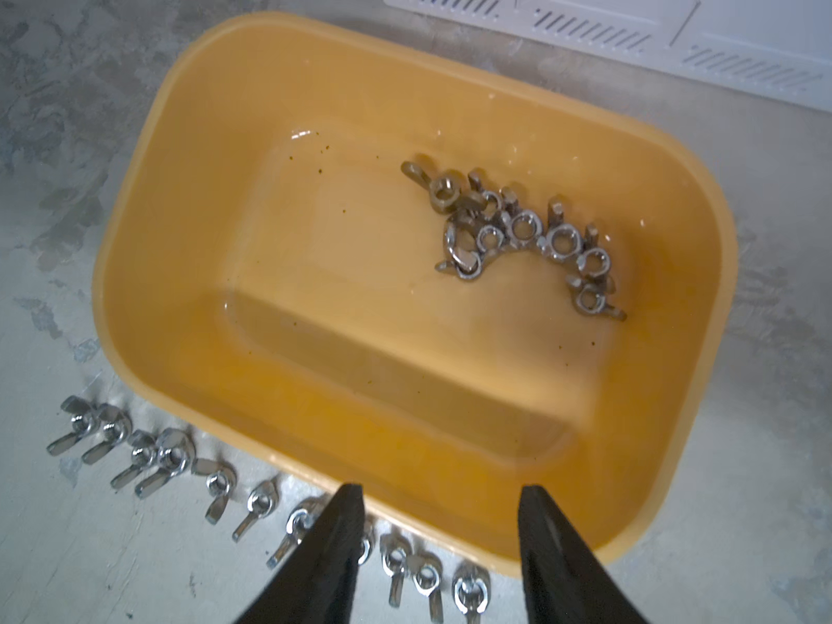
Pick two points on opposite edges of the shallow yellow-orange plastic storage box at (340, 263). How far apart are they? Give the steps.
True span ≈ 24.8 cm
Edges: (123, 184), (702, 395)
Apparent span = √((702 - 123)² + (395 - 184)²) = 616 px
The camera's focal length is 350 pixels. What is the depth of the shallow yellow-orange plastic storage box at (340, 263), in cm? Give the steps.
Depth = focal length × true span / apparent span = 350 × 24.8 / 616 = 14.1 cm
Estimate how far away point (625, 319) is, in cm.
18.5
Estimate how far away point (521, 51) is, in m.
0.21
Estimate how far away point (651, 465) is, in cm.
12.9
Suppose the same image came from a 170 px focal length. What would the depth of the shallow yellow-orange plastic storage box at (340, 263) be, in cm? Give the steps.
Depth = focal length × true span / apparent span = 170 × 24.8 / 616 = 6.8 cm
